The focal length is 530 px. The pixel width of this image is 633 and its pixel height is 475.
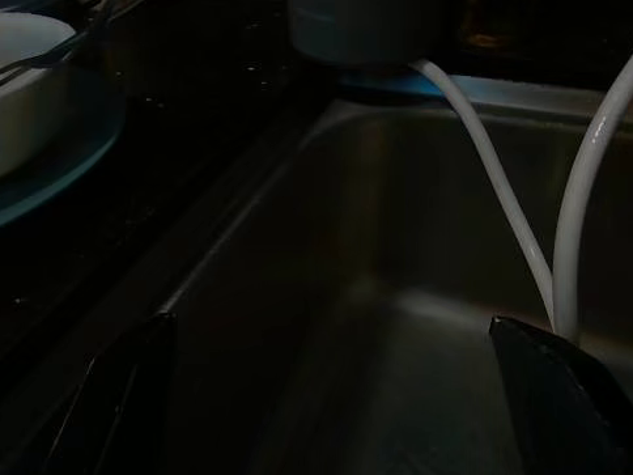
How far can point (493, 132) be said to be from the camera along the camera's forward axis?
373mm

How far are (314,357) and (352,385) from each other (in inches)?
1.50

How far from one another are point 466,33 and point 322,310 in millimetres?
232

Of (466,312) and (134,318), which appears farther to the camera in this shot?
(466,312)

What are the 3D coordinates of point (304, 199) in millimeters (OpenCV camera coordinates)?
(-9, -25, 349)

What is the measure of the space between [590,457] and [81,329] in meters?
0.174

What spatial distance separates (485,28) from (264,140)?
7.50 inches

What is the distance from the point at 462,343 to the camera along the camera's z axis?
1.464ft

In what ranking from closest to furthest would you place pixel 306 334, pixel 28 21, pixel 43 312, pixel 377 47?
pixel 43 312 → pixel 28 21 → pixel 377 47 → pixel 306 334

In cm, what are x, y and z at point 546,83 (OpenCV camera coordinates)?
(15.6, -10.5, 36.7)

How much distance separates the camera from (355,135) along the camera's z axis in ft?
1.232

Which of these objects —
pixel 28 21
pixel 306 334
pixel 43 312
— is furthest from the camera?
pixel 306 334

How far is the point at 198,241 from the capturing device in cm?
25.2

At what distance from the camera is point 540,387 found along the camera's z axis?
8.9 centimetres

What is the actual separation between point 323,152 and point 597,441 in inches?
11.89

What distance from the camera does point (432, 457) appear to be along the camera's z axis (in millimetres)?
381

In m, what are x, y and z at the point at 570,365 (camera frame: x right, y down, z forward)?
(0.040, 0.020, 0.085)

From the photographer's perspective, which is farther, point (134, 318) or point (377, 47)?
point (377, 47)

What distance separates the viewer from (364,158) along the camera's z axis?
15.01 inches

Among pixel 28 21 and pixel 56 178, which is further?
pixel 28 21

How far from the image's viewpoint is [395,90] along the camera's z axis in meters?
0.384

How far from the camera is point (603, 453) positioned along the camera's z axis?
0.072 m

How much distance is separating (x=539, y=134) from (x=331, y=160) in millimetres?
142
